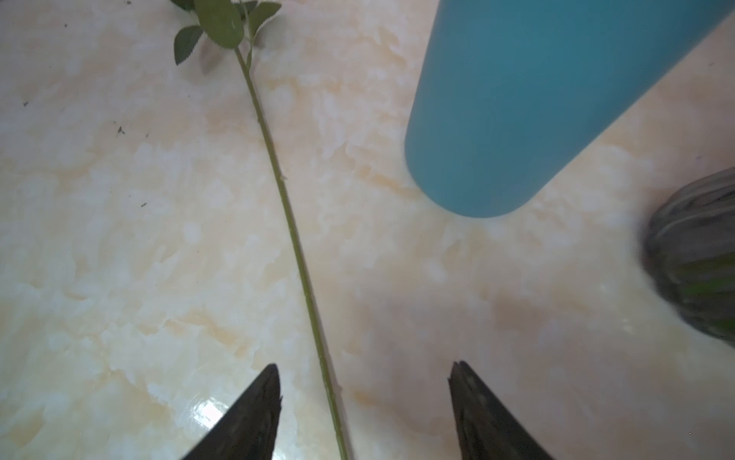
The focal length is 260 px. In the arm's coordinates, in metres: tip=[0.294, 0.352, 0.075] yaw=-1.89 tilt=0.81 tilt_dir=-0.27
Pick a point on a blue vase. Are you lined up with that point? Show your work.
Blue vase: pixel (534, 72)
Going straight down, the gripper lands at: (367, 359)
Offset right in the image ~ 0.059 m
Offset up in the image ~ 0.091 m
Image right, in the arm's axes = (cos(yaw), sin(yaw)) = (cos(-1.89), sin(-1.89)) = (-0.314, -0.949)
Image up, in the arm's axes = (-sin(yaw), cos(yaw)) = (0.949, -0.314)
Move = offset right * image right + offset up * image up = 0.059 * (-0.314, -0.949) + 0.091 * (0.949, -0.314) = (0.068, -0.085) m
Goal = tip + move = (0.294, 0.352) + (0.068, -0.085) = (0.362, 0.267) m
Length of the move = sqrt(0.068**2 + (-0.085)**2) = 0.109 m
Lined up (within 0.02 m)? 0.109 >= 0.02, so no
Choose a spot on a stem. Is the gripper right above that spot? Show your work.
Stem: pixel (310, 298)
Going straight down, the gripper lands at: (367, 359)
Offset right in the image ~ -0.038 m
Offset up in the image ~ 0.034 m
Image right, in the arm's axes = (cos(yaw), sin(yaw)) = (cos(-1.89), sin(-1.89)) = (-0.314, -0.949)
Image up, in the arm's axes = (-sin(yaw), cos(yaw)) = (0.949, -0.314)
Move = offset right * image right + offset up * image up = -0.038 * (-0.314, -0.949) + 0.034 * (0.949, -0.314) = (0.044, 0.025) m
Goal = tip + move = (0.294, 0.352) + (0.044, 0.025) = (0.338, 0.377) m
Length of the move = sqrt(0.044**2 + 0.025**2) = 0.051 m
Lined up (within 0.02 m)? 0.051 >= 0.02, so no
